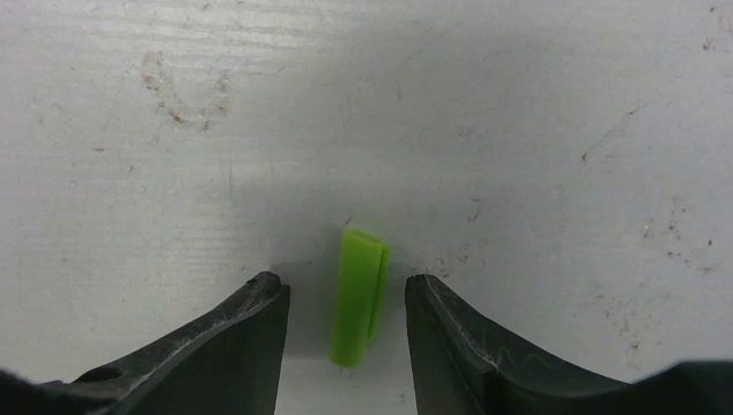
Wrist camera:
Input: distance from camera to the spot at (x=352, y=365), in centimeters?
Output: 15.5 cm
Input: what depth is the spot at (x=413, y=352) at
Measure in centimeters.
Output: 13.6 cm
Input: depth from camera for the spot at (x=618, y=8)
Measure in centimeters.
Output: 13.6 cm
Input: What's the distance between the spot at (x=528, y=242) and the spot at (x=150, y=331), in centimeters?
Output: 12.0 cm
Input: I'd like to know the distance between the spot at (x=544, y=298) and the spot at (x=413, y=352). Measure in centimeters.
Output: 4.9 cm
Input: how far away is the spot at (x=150, y=331) from the camera in this shot
Measure in centimeters.
Output: 15.3 cm
Input: I'd like to know the distance between the spot at (x=129, y=284) and the spot at (x=618, y=8). Measure in centimeters.
Output: 16.1 cm
